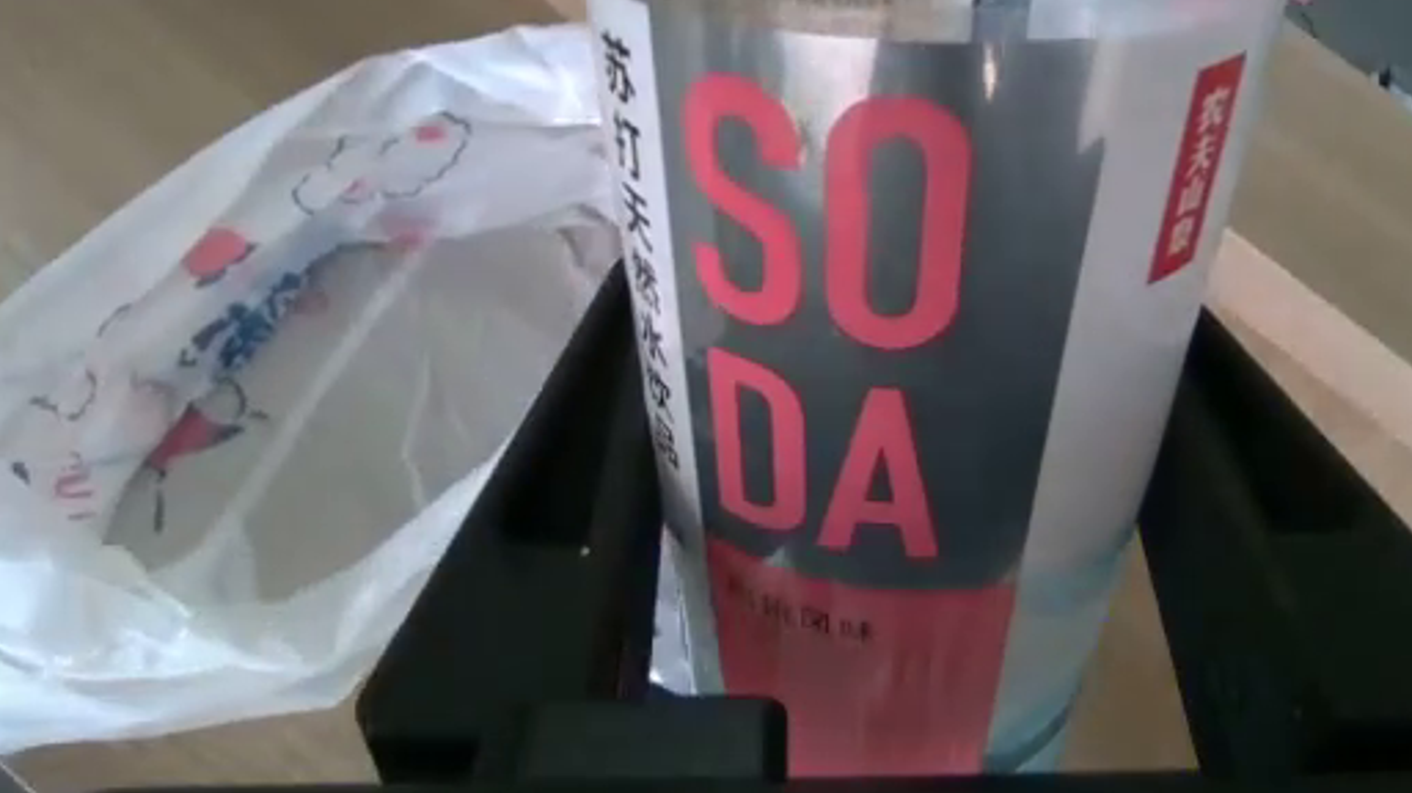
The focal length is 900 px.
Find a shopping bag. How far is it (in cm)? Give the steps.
Position in the image: (254, 425)
Edges: (219, 140), (311, 708)
Span in pixels = √((311 - 219)² + (708 - 140)²) = 575 px
True span ≈ 24.1 cm
Distance from the camera = focal length · true span / span in pixels = 900 · 24.1 / 575 = 37.7 cm
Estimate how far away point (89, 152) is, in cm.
45.0
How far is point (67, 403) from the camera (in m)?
0.352
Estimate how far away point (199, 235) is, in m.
0.395
